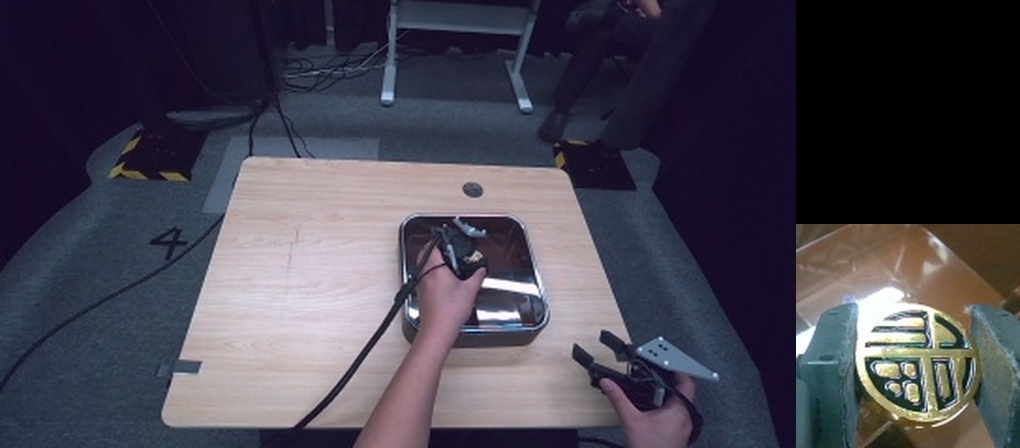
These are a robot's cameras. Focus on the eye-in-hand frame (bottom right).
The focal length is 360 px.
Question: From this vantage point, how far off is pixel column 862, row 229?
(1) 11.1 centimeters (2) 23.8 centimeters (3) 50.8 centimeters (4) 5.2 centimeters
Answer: (2)

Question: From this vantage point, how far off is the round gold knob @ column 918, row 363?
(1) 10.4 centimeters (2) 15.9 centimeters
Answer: (1)

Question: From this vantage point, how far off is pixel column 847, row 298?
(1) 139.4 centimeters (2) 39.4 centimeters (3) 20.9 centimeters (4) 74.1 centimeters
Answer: (3)

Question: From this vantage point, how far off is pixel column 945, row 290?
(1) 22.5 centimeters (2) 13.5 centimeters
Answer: (1)

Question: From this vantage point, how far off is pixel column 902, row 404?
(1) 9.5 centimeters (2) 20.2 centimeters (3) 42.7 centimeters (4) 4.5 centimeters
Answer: (1)

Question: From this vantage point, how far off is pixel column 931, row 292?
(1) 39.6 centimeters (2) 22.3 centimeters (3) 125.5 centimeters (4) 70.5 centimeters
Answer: (2)

